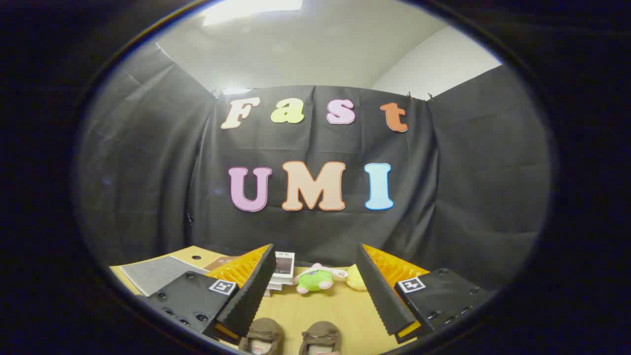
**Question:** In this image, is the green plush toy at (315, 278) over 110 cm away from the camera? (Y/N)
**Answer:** N

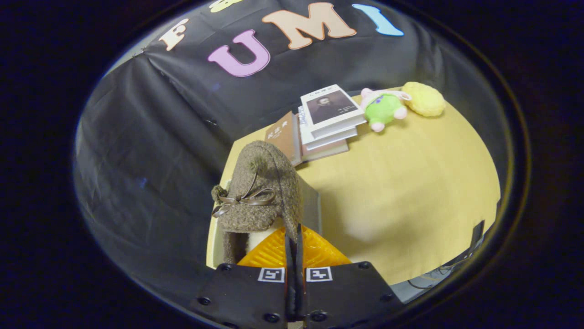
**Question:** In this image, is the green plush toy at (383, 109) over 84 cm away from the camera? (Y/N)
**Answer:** N

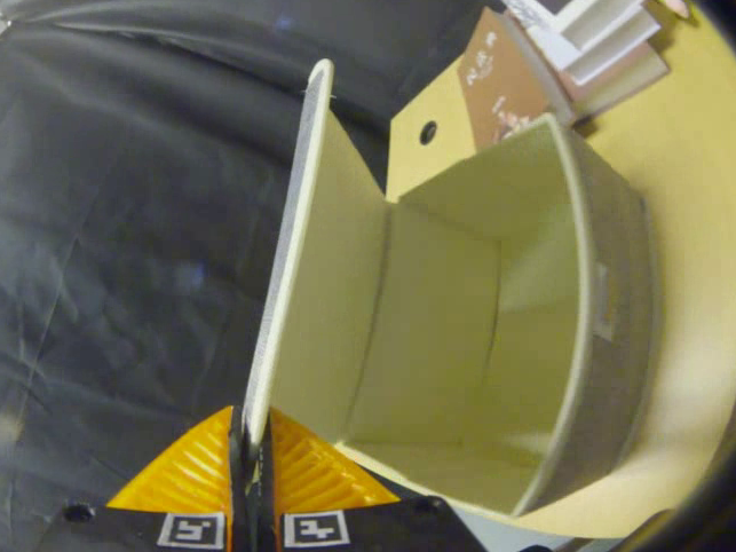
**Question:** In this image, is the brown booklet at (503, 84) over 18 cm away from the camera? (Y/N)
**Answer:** Y

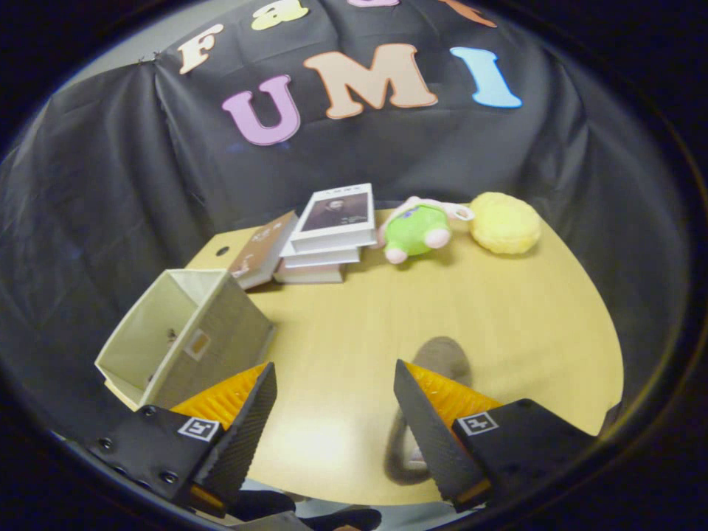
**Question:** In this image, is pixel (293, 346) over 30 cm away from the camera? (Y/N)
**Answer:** Y

